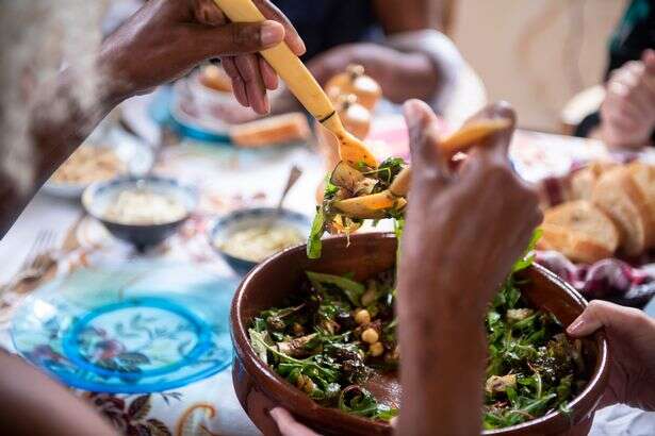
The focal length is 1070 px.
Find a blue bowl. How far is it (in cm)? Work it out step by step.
Position in the image: (138, 231)
Opposite edges: (82, 204), (194, 208)
Size in pixels = sqrt((194 - 82)**2 + (208 - 204)**2) = 112 px
Actual size ~ 14.1 cm
Distance from the camera = focal length * actual size / size in pixels = 1070 * 14.1 / 112 = 134.7 cm
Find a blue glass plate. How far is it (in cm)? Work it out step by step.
Position in the image: (129, 327)
Opposite edges: (12, 333), (227, 322)
Size in pixels = sqrt((227 - 12)**2 + (333 - 322)**2) = 215 px
Actual size ~ 23.6 cm
Distance from the camera = focal length * actual size / size in pixels = 1070 * 23.6 / 215 = 117.5 cm
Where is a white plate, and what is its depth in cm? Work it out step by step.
Position in the image: (124, 152)
Opposite edges: (46, 193), (142, 141)
Size in pixels = sqrt((142 - 46)**2 + (193 - 141)**2) = 109 px
Actual size ~ 15.5 cm
Distance from the camera = focal length * actual size / size in pixels = 1070 * 15.5 / 109 = 152.2 cm
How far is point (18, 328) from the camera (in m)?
1.145
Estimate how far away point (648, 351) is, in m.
1.093
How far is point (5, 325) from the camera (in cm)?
116.6
